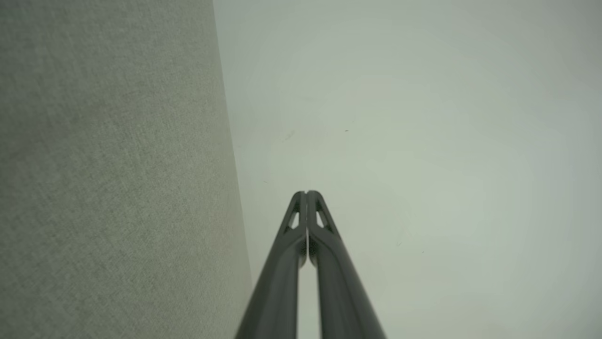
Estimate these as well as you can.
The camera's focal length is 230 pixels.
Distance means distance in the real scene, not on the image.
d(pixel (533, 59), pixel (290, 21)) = 21.3 inches
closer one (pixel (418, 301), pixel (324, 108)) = pixel (324, 108)
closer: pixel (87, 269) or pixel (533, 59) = pixel (87, 269)
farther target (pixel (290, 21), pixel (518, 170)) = pixel (518, 170)
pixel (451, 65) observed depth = 19.6 inches
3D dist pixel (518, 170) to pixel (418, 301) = 19.7 inches
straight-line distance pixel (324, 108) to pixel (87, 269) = 19.6 inches
